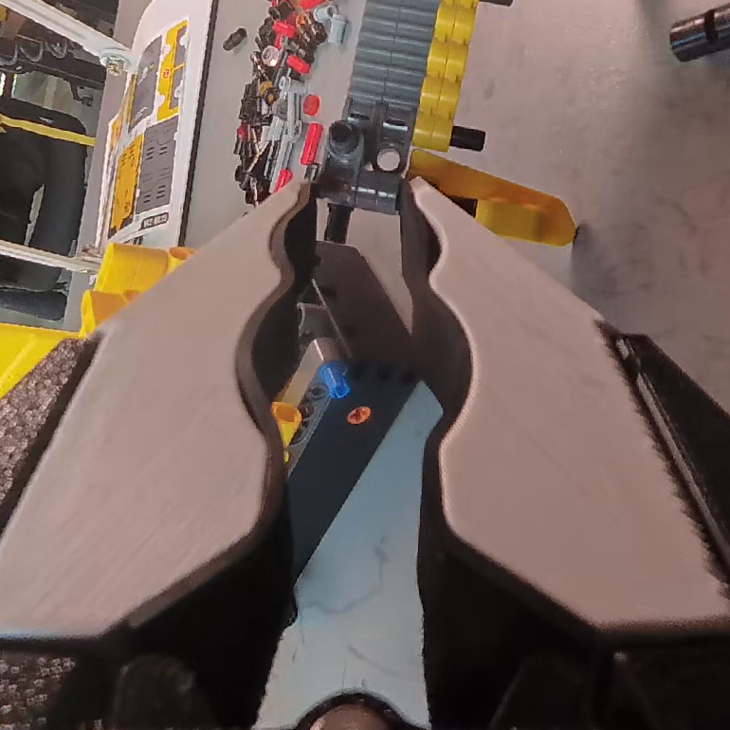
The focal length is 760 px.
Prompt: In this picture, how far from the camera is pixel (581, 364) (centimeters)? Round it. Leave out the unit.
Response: 9

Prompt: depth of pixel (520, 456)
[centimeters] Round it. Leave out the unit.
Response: 8

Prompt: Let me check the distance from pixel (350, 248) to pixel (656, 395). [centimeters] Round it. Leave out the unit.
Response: 16

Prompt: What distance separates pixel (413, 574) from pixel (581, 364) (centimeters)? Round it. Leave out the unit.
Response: 13

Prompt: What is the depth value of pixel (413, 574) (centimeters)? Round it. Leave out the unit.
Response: 20

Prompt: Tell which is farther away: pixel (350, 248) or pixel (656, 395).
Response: pixel (350, 248)

